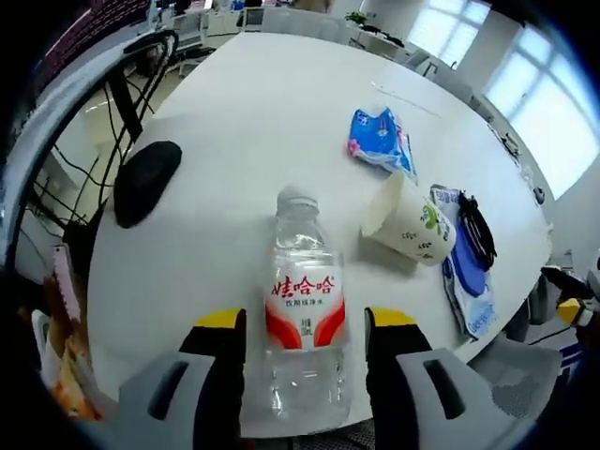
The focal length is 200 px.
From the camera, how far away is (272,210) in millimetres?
180

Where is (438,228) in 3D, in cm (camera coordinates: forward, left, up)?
(14.4, -11.5, -0.4)

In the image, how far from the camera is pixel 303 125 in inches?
9.77

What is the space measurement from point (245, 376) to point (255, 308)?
5.8 centimetres

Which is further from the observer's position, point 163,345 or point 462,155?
point 462,155

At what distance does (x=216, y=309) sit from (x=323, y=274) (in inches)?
3.63

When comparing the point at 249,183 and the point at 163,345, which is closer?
the point at 163,345

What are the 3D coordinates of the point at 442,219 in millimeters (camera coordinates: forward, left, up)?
(148, -123, 3)

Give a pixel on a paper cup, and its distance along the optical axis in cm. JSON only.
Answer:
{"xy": [410, 222], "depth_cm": 14.0}

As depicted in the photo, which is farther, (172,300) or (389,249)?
(389,249)

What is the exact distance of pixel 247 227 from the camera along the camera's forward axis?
168 millimetres

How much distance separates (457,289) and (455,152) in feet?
1.140

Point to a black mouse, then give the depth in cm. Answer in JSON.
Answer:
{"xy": [145, 178], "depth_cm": 14.3}

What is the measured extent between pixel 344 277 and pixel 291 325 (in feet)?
0.271

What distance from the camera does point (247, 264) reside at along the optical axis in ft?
0.504

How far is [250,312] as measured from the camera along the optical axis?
0.451 ft

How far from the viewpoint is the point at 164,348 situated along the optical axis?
0.105 meters

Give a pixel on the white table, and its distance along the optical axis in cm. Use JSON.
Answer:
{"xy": [253, 104], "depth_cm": 25.3}

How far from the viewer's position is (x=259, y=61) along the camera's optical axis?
1.158 feet

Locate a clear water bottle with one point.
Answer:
(302,281)

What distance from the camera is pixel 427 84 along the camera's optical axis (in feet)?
2.147

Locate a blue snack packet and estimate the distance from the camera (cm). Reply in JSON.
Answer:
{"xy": [380, 138], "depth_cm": 25.5}
